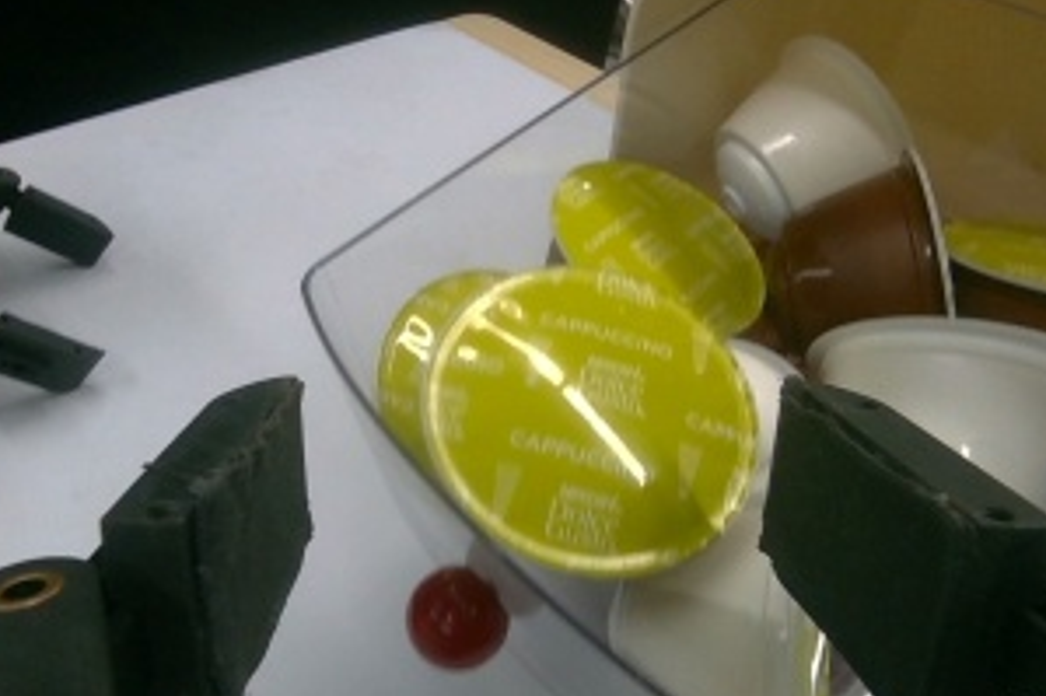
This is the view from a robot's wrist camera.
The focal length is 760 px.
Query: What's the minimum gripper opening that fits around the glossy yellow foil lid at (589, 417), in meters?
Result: The real-world width of the glossy yellow foil lid at (589, 417) is close to 0.053 meters.
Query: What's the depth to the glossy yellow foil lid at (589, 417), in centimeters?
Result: Measured from the camera, the glossy yellow foil lid at (589, 417) is 12.3 centimeters away.
